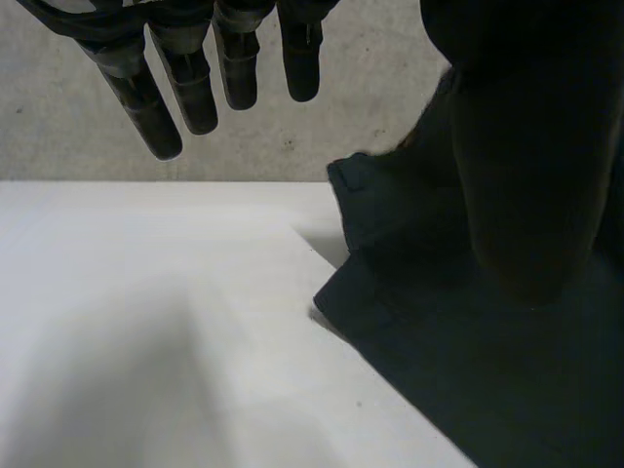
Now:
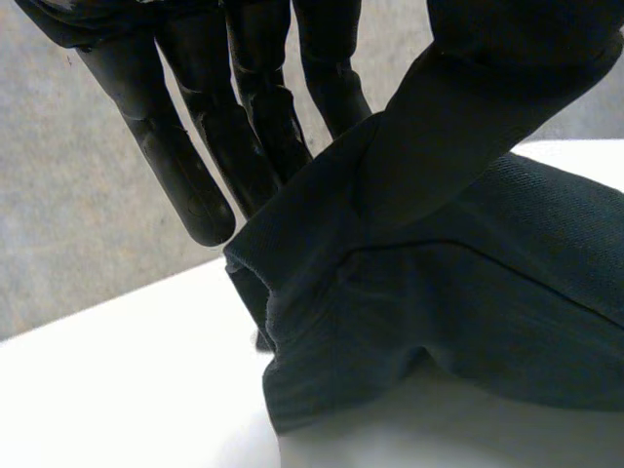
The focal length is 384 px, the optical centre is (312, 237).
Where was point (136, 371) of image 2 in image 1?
out of view
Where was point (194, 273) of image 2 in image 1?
[40, 186]
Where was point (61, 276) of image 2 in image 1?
out of view
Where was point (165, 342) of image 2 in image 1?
out of view
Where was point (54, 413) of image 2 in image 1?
out of view
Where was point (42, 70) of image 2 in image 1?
out of view
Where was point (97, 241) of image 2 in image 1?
out of view
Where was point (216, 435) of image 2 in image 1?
out of view
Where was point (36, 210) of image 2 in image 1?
out of view
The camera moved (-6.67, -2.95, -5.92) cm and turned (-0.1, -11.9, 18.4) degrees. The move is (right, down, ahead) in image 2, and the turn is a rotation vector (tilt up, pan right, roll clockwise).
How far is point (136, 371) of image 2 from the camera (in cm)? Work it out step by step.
In image 1: out of view, so can't triangulate
Depth by eye ≈ 42.5 cm
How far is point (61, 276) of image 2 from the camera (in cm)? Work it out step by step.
In image 1: out of view, so can't triangulate
Depth by eye ≈ 63.2 cm
